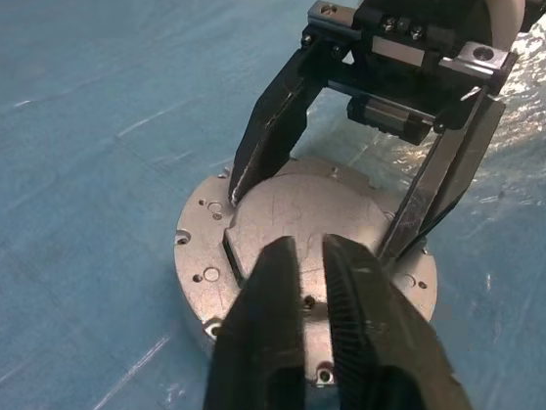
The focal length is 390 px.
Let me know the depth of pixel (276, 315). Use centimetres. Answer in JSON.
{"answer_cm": 6.7}
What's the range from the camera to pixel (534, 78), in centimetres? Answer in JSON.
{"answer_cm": 30.7}
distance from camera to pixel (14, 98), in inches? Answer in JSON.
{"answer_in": 9.3}
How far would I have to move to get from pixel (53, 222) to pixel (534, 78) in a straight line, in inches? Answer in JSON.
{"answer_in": 13.9}
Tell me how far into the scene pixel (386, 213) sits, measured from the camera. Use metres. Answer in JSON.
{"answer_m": 0.143}
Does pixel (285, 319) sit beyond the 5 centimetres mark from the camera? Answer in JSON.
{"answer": true}
